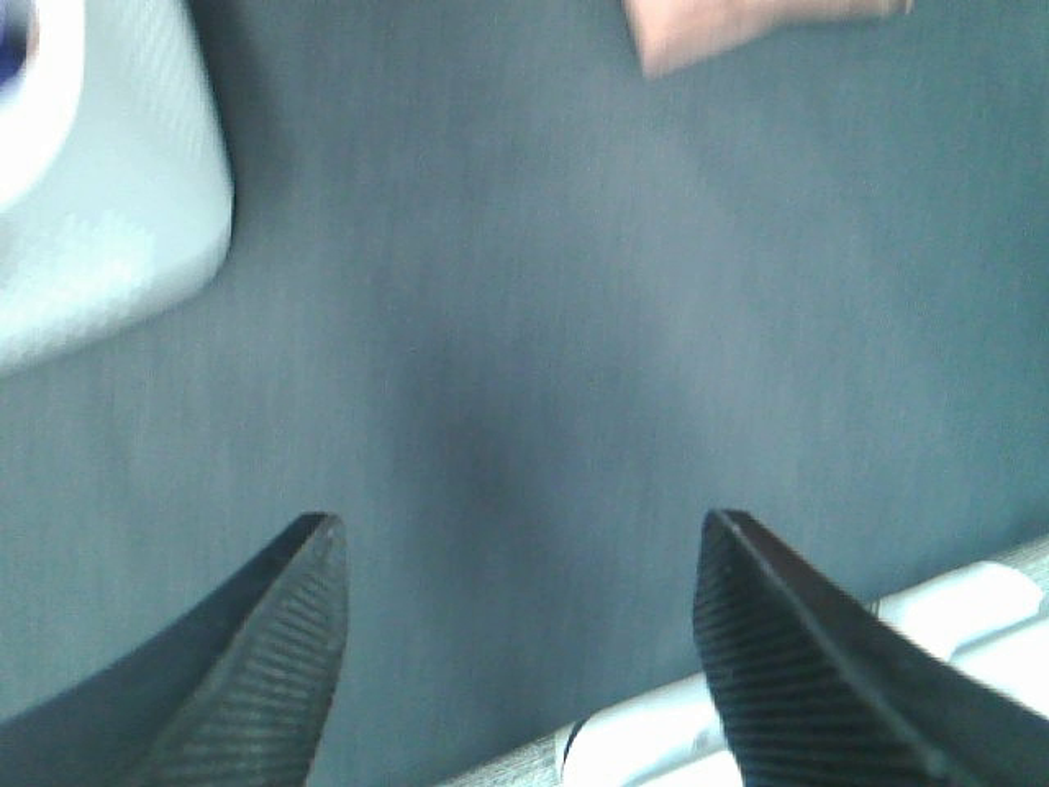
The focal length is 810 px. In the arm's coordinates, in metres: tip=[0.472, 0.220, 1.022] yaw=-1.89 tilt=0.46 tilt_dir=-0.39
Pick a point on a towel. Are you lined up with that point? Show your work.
Towel: at (738, 25)
Spot straight below the gripper: (488, 477)
Gap right in the image ≈ 0.133 m
Gap up in the image ≈ 0.245 m
Image right, in the arm's axes = (cos(yaw), sin(yaw)) = (cos(-1.89), sin(-1.89)) = (-0.314, -0.949)
Image up, in the arm's axes = (-sin(yaw), cos(yaw)) = (0.949, -0.314)
Move = gap right × image right + gap up × image up = 0.133 × (-0.314, -0.949) + 0.245 × (0.949, -0.314) = (0.191, -0.203) m
Target = tip + move = (0.472, 0.220) + (0.191, -0.203) = (0.663, 0.017) m
Distance to move = √(0.191² + (-0.203)²) = 0.279 m
Lined up (within 0.02 m)? 0.279 ≥ 0.02, so no
